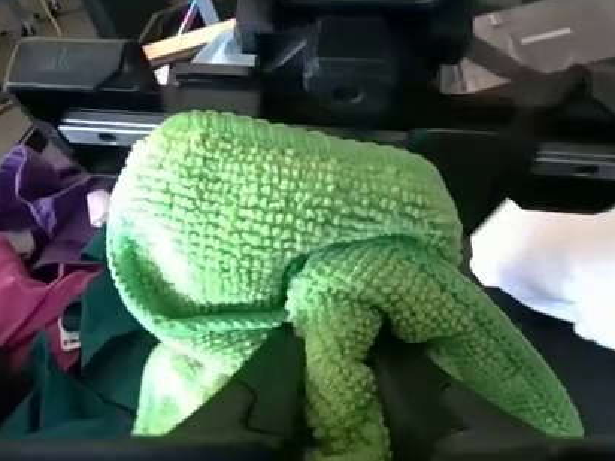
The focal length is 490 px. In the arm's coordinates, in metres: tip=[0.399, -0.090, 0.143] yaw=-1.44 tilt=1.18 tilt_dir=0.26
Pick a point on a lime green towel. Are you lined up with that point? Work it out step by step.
Lime green towel: at (281, 224)
Spot straight below the gripper: (332, 342)
Error right in the image ~ -0.001 m
Error up in the image ~ 0.002 m
Image right, in the arm's axes = (cos(yaw), sin(yaw)) = (cos(-1.44), sin(-1.44)) = (0.130, -0.991)
Image up, in the arm's axes = (-sin(yaw), cos(yaw)) = (0.991, 0.130)
Move = error right * image right + error up * image up = -0.001 * (0.130, -0.991) + 0.002 * (0.991, 0.130) = (0.002, 0.001) m
Target = tip + move = (0.399, -0.090) + (0.002, 0.001) = (0.401, -0.089) m
Distance to move = sqrt(0.002**2 + 0.001**2) = 0.002 m
Lined up (within 0.02 m)? 0.002 < 0.02, so yes
